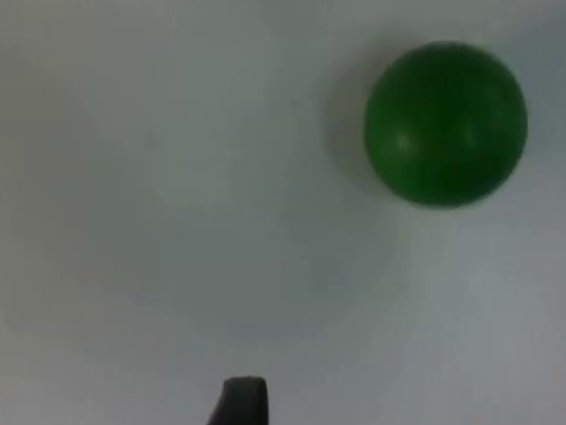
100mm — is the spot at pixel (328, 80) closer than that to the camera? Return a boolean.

False

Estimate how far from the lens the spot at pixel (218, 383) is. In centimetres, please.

23.5cm.

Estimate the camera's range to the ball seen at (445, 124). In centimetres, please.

19.8cm.

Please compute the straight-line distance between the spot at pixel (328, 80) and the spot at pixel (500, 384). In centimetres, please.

10.7cm.

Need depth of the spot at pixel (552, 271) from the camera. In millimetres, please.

244mm.

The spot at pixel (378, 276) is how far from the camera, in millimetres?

239mm.

